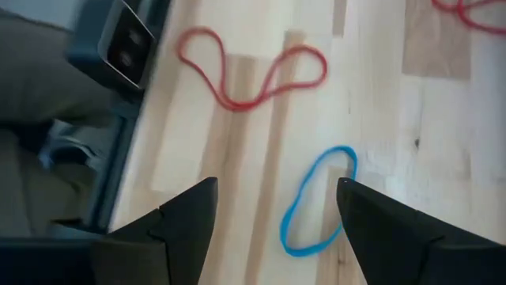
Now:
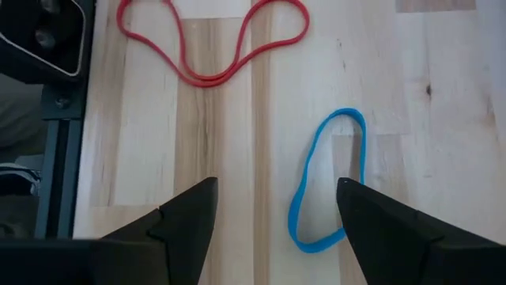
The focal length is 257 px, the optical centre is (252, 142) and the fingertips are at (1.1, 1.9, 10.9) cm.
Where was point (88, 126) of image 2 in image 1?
[141, 125]
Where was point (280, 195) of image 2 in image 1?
[278, 207]
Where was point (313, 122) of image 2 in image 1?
[316, 152]
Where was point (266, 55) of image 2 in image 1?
[288, 92]
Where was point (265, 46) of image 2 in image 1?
[287, 85]
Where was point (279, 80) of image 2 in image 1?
[294, 114]
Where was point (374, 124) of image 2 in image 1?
[366, 163]
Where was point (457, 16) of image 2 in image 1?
[453, 84]
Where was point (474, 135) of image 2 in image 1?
[450, 186]
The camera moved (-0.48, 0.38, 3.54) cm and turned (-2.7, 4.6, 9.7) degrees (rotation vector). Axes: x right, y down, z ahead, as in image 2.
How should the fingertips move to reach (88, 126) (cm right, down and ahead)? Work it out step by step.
In image 1: (141, 125)
Lens distortion: small
With the camera's turn undone = (141, 125) rotated by (2.7, -4.6, -9.7) degrees = (113, 134)
Disparity in x = 113 - 88 = 25 px
Pixels from centre = 113 - 252 = -139 px
Depth = (focal length * move right - pixels from centre * move ahead) / disparity = (257 * (-0.48) - (-139) * 3.54) / 25 = (-123.36 - (-492.06)) / 25 = 368.7 / 25 = 14.7 cm
Right of the camera = (x - centre x) * depth / focal length = (88 - 252) * 14.7 / 257 = -9.4 cm
Down from the camera = (y - centre y) * depth / focal length = (126 - 142) * 14.7 / 257 = -0.9 cm
Offset = (right, down, depth) - fingertips = (-9.4, -0.9, 14.7) - (1.1, 1.9, 10.9) = (-10.5, -2.8, 3.8) cm
Between the fingers? no
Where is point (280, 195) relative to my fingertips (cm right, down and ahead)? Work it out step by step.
In image 1: (278, 207)
Lens distortion: small, but the point shifts too little to triangulate reliably
Depth ~ 13.7 cm
Right of the camera = (x - centre x) * depth / focal length = (280 - 252) * 13.7 / 257 = 1.5 cm
Down from the camera = (y - centre y) * depth / focal length = (195 - 142) * 13.7 / 257 = 2.8 cm
Offset = (right, down, depth) - fingertips = (1.5, 2.8, 13.7) - (1.1, 1.9, 10.9) = (0.4, 0.9, 2.8) cm
Between the fingers? no
